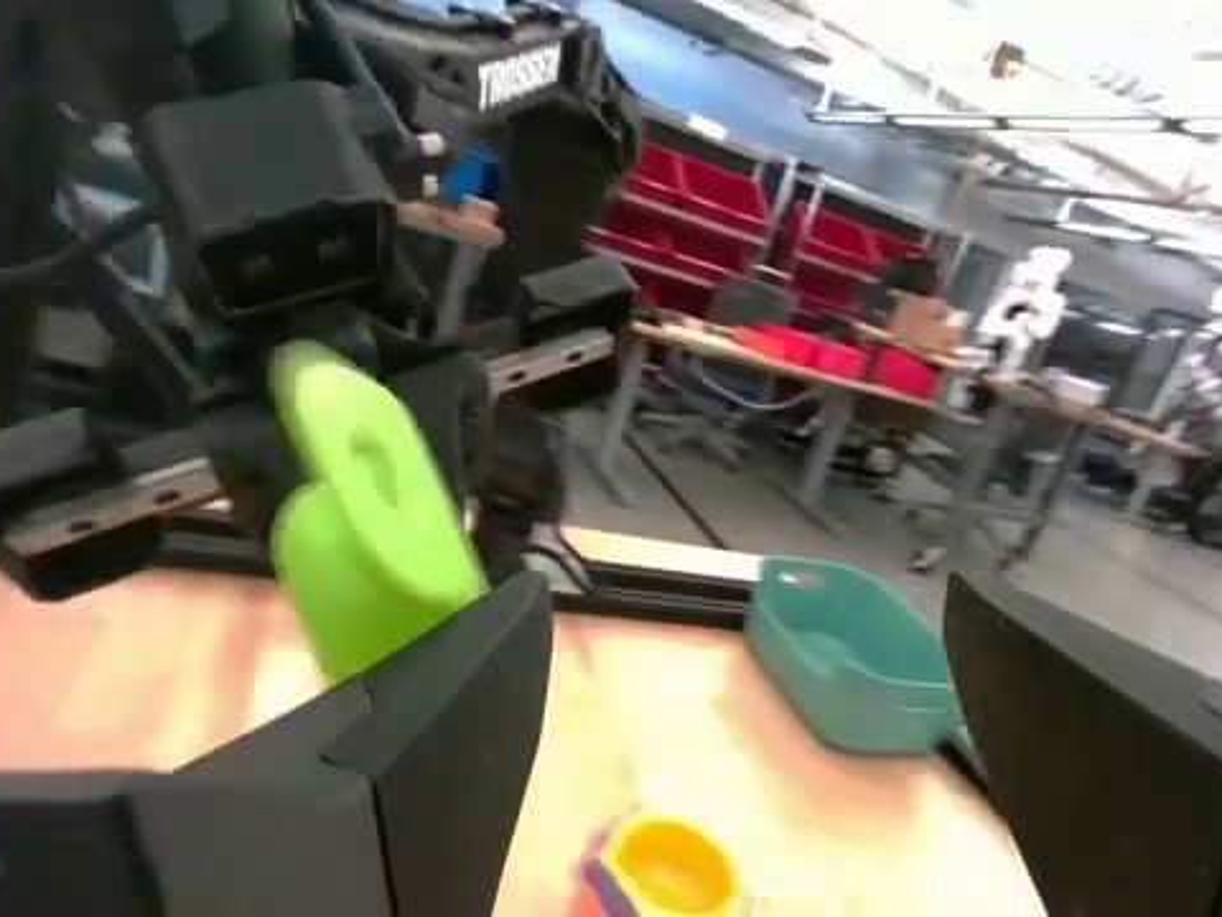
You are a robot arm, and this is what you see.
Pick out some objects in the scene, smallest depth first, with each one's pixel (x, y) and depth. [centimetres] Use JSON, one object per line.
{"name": "teal plastic bin", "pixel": [854, 658], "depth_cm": 77.4}
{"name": "wooden desk", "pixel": [1024, 396], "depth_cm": 339.4}
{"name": "red storage bin", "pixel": [798, 345], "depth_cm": 341.8}
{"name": "red storage bin", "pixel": [831, 357], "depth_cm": 346.6}
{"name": "red storage bin", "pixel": [897, 370], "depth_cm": 360.9}
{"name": "cardboard box", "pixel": [917, 322], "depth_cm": 388.0}
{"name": "office chair", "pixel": [703, 403], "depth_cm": 394.5}
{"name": "red storage bin", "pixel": [719, 194], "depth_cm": 419.9}
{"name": "red storage bin", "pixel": [838, 240], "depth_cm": 450.2}

